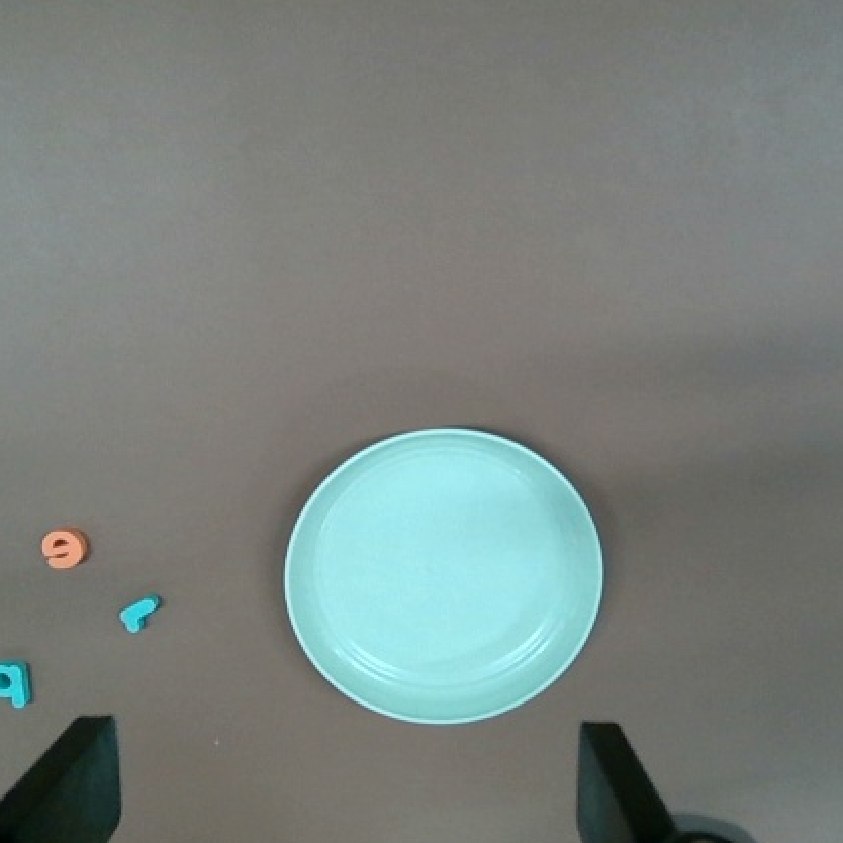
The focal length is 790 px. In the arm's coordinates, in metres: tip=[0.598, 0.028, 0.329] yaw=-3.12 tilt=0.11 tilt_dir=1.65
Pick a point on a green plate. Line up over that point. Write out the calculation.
Green plate: pixel (441, 575)
Where the gripper would land: (381, 430)
Offset right in the picture ≈ 0.037 m
Offset up in the picture ≈ -0.096 m
Picture right, in the arm's axes = (cos(yaw), sin(yaw)) = (cos(-3.12), sin(-3.12)) = (-1.000, -0.022)
Picture up, in the arm's axes = (-sin(yaw), cos(yaw)) = (0.022, -1.000)
Move = offset right × picture right + offset up × picture up = 0.037 × (-1.000, -0.022) + (-0.096) × (0.022, -1.000) = (-0.039, 0.095) m
New position = tip + move = (0.598, 0.028) + (-0.039, 0.095) = (0.559, 0.123) m
Length of the move = √((-0.039)² + 0.095²) = 0.103 m
Already lined up (within 0.02 m)? 0.103 ≥ 0.02, so no
